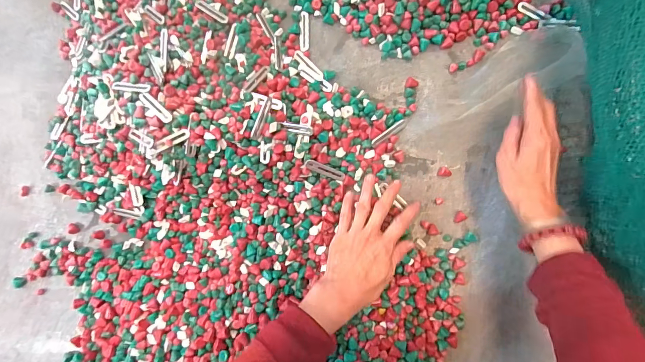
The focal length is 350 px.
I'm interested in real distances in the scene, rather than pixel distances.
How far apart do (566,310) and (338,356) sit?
10.07 inches

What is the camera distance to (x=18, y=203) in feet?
1.784

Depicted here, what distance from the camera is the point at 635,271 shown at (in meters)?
0.325

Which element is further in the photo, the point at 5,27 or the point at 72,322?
the point at 5,27

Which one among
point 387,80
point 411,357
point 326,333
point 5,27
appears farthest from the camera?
point 5,27

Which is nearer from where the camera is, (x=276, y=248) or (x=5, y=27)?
(x=276, y=248)

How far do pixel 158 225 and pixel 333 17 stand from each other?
39.5cm

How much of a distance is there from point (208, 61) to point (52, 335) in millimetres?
461

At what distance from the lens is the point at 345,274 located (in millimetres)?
393

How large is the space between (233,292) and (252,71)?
0.300 metres

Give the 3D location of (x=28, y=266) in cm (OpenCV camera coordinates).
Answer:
(-44.2, 12.8, 52.5)

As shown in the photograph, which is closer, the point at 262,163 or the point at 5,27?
the point at 262,163

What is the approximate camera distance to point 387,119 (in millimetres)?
481

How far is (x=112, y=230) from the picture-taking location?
52.5 centimetres

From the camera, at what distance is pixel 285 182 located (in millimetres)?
482

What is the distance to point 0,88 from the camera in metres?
0.555

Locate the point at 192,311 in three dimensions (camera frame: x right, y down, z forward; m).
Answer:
(-0.171, 0.172, 0.462)

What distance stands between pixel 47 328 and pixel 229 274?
30.1 cm

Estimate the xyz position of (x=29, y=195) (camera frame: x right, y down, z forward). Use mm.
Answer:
(-458, 22, 545)

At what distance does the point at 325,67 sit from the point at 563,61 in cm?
31.1

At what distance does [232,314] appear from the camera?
449 millimetres

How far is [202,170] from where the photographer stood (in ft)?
1.554

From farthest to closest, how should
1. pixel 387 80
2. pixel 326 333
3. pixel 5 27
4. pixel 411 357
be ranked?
1. pixel 5 27
2. pixel 387 80
3. pixel 411 357
4. pixel 326 333
